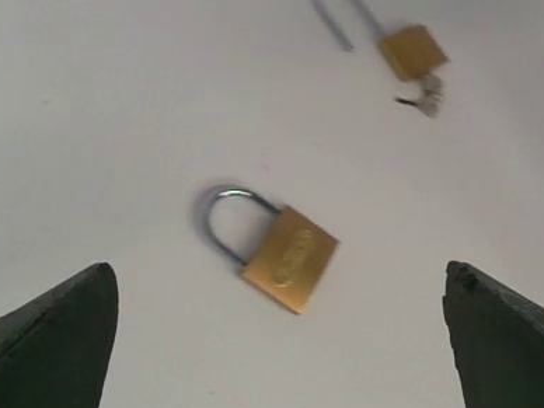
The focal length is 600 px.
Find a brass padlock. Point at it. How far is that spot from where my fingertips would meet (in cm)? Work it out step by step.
Where the fingertips would meet: at (279, 275), depth ≈ 14.9 cm
Brass padlock: at (285, 265), depth ≈ 42.7 cm
Ahead = object depth - fingertip depth = 42.7 - 14.9 = 27.8 cm
Right of the fingertips ≈ 0.1 cm
Down from the fingertips ≈ 2.6 cm
Straight-line distance = sqrt(ahead^2 + right^2 + down^2) = sqrt(27.8^2 + 0.1^2 + 2.6^2) = 27.9 cm
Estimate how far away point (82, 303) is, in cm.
12.2
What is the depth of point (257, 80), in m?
0.493
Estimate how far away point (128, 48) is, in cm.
46.0
